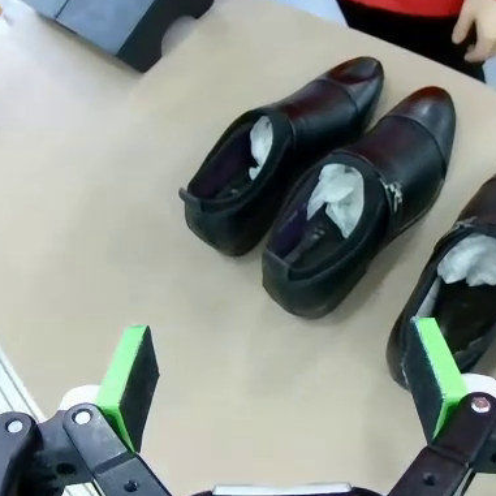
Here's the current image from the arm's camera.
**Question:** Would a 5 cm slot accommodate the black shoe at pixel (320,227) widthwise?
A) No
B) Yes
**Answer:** A) No

